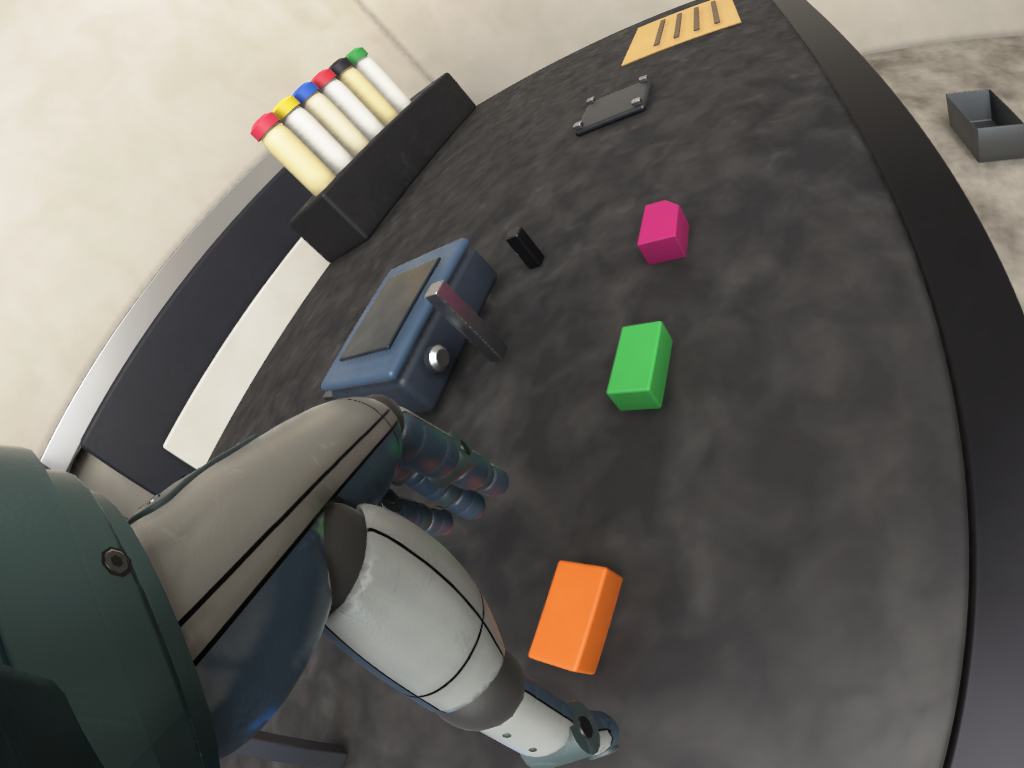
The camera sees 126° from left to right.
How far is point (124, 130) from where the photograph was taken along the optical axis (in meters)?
1.291

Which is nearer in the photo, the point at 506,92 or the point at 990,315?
the point at 990,315

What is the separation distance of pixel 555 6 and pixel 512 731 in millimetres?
2957

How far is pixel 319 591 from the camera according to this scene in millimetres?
64

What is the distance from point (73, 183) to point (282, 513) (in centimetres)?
218.2

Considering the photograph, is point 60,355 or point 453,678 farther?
point 60,355

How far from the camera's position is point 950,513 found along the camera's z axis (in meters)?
0.138

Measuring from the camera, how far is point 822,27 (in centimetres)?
42.4

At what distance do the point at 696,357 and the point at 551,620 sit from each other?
0.596 ft

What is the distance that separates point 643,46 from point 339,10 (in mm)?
2514

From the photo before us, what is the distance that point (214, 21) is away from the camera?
5.035ft

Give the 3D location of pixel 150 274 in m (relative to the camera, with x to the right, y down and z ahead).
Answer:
(-1.449, -0.439, 1.445)

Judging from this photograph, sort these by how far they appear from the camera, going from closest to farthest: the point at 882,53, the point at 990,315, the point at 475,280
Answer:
the point at 990,315 → the point at 475,280 → the point at 882,53

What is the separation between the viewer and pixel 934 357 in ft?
0.581

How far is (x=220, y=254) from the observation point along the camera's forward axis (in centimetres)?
136.6

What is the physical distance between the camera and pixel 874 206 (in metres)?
0.249

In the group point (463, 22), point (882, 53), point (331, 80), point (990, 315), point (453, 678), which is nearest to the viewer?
point (453, 678)

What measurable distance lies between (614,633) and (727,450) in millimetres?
114

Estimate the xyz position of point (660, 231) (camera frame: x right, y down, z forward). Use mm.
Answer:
(117, -120, 341)

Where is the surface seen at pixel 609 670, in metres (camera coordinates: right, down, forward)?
(0.049, 0.143, 0.200)

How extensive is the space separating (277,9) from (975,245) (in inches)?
120.69

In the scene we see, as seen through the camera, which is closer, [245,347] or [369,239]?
[369,239]

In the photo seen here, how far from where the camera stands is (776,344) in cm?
25.0
